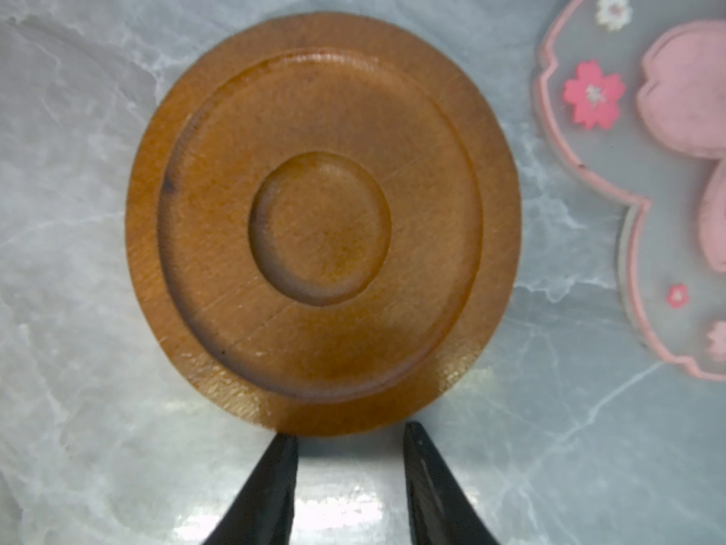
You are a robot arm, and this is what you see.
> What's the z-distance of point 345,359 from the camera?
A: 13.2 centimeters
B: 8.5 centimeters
B: 8.5 centimeters
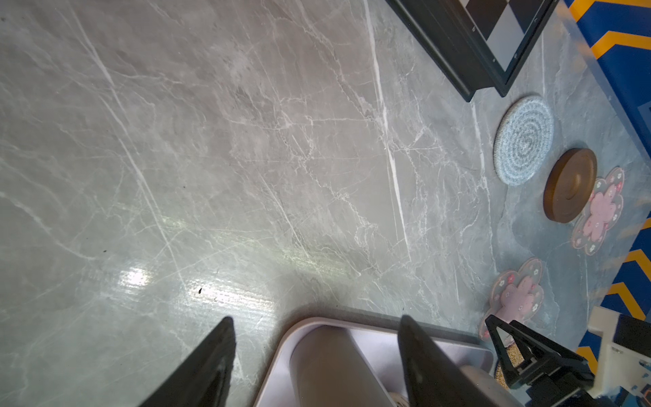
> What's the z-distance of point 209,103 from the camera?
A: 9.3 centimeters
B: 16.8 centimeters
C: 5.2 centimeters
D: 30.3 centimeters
B: 16.8 centimeters
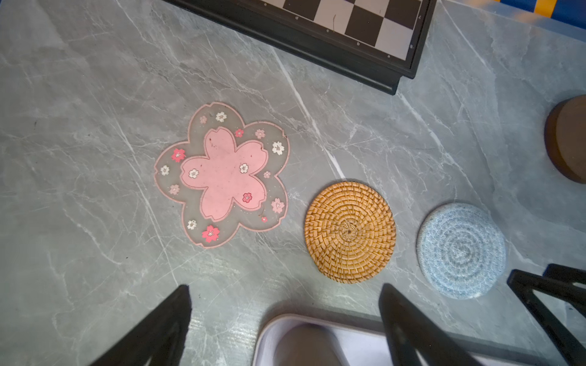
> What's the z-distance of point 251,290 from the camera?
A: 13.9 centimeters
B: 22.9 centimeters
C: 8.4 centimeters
B: 22.9 centimeters
